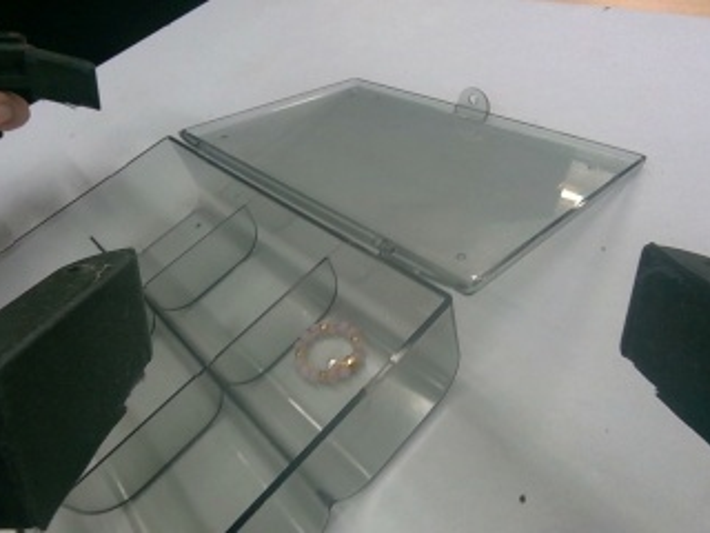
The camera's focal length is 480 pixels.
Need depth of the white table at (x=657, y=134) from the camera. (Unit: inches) 8.6 in
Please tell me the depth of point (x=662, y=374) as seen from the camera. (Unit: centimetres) 7.7 cm
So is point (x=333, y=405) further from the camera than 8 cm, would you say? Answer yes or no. yes
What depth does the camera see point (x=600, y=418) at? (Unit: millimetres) 148 mm
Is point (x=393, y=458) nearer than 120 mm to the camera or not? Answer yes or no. no
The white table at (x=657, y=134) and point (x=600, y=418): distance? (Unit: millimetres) 142 mm
